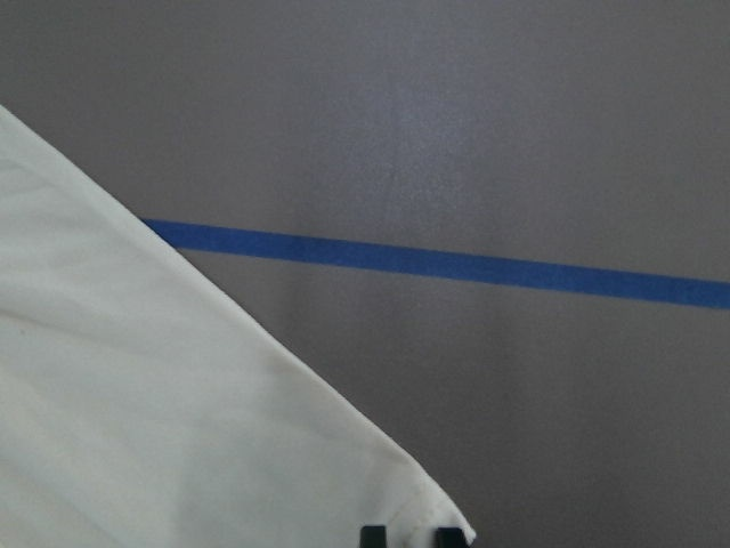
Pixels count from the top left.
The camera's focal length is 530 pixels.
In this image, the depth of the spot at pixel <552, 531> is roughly 16.1 centimetres.
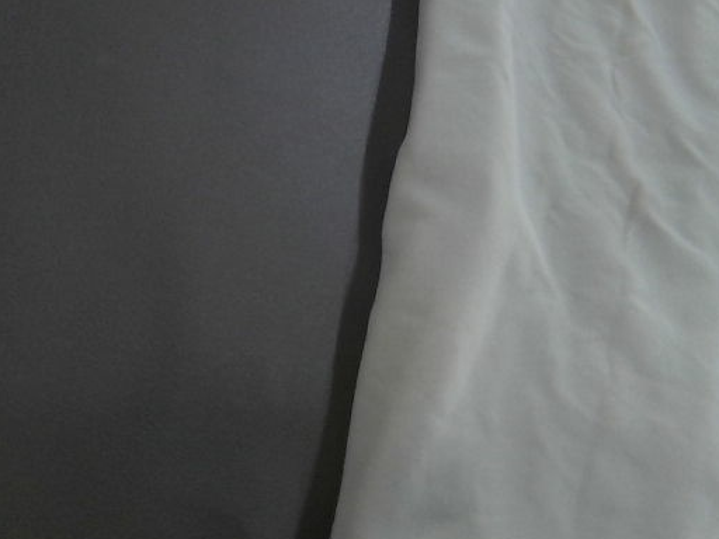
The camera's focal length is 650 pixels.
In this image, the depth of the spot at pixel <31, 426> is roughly 13.7 centimetres.
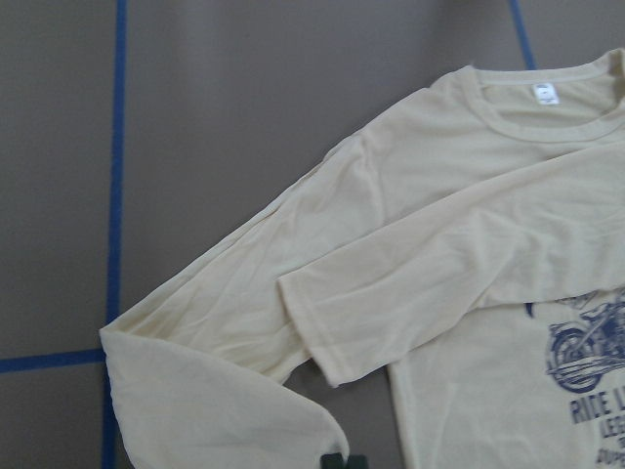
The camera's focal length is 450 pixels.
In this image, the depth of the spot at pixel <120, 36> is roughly 42.8 centimetres.
